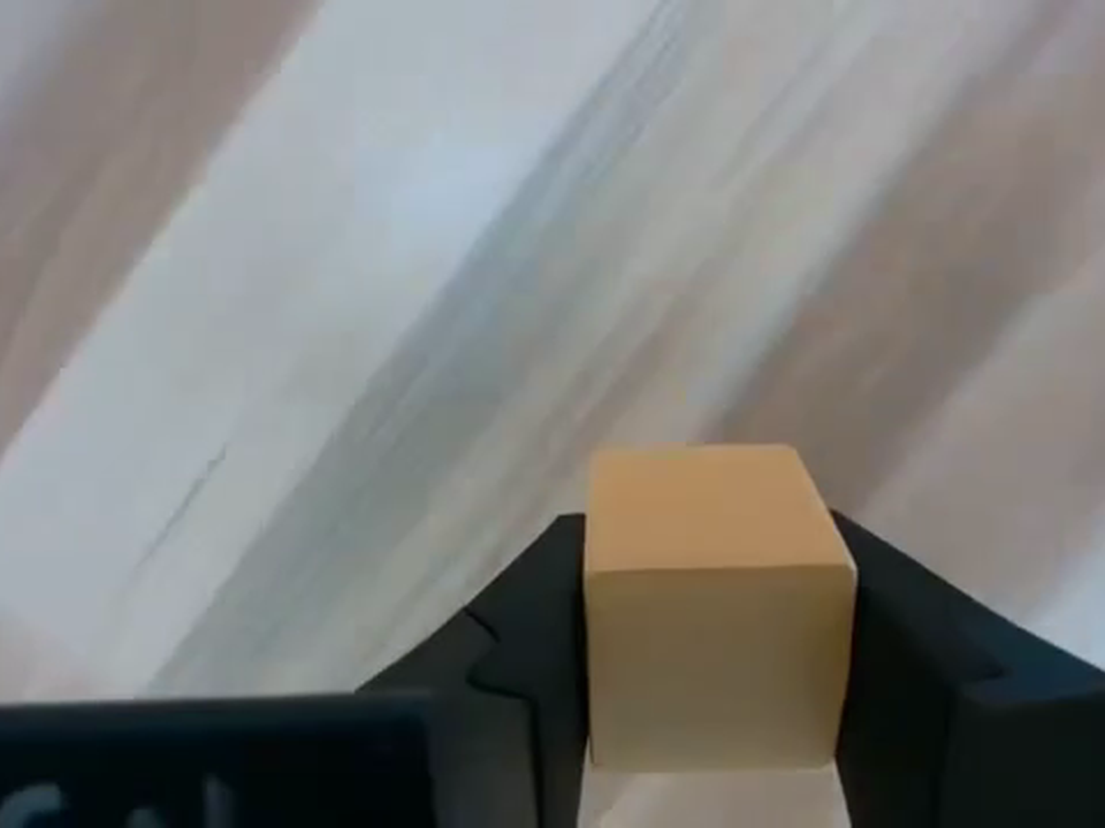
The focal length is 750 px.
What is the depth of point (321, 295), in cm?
13.1
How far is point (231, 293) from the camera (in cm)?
13.0
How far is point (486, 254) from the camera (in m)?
0.131
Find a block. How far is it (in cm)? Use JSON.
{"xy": [717, 564], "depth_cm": 7.9}
